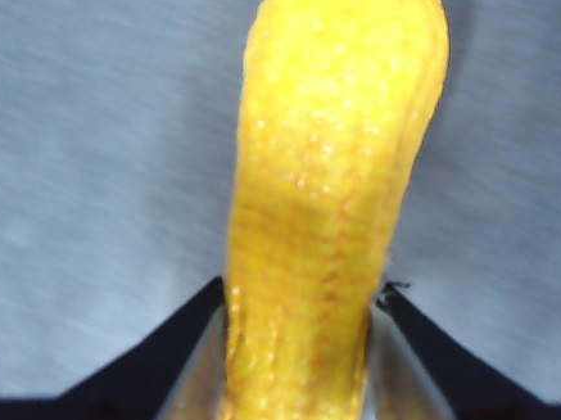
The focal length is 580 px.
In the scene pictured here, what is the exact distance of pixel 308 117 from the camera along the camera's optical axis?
11.2cm

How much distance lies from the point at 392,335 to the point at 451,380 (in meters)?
0.02

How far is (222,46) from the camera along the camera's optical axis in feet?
0.49

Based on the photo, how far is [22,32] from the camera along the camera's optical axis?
0.503ft

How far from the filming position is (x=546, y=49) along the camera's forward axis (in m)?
0.14

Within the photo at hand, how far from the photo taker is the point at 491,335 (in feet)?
0.35

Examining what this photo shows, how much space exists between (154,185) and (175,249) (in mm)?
18

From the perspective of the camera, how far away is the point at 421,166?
5.92 inches

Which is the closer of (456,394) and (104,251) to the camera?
(456,394)

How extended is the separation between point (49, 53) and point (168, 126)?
0.04 m

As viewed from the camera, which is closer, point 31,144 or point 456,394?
point 456,394

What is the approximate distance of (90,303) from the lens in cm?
16.0

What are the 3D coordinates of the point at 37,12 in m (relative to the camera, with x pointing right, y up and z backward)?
(-0.064, 0.052, -0.153)

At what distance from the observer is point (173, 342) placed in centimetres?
11.1

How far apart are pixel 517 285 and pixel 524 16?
70mm

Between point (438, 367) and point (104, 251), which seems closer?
point (438, 367)

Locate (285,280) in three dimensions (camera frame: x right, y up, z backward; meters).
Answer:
(0.001, -0.015, -0.121)

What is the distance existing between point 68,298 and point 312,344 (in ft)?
0.24

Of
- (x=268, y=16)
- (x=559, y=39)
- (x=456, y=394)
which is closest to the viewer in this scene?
(x=456, y=394)

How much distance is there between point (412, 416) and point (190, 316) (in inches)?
1.87

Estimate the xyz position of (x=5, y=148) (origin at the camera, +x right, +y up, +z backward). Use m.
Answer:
(-0.073, 0.017, -0.157)

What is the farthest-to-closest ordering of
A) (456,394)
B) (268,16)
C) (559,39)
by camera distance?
(559,39), (268,16), (456,394)

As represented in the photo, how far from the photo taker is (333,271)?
0.393 ft
